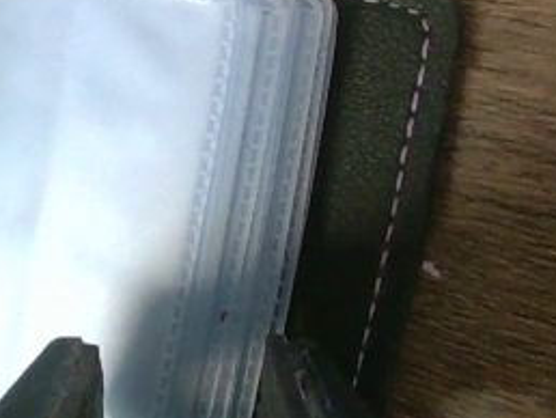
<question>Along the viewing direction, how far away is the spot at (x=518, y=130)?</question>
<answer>Roughly 0.092 m from the viewpoint.</answer>
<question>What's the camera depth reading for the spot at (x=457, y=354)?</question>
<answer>It's roughly 0.097 m from the lens.</answer>
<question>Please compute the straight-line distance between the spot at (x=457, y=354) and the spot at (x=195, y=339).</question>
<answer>My estimate is 0.029 m.</answer>
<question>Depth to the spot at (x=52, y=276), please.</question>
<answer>Maybe 0.104 m.</answer>
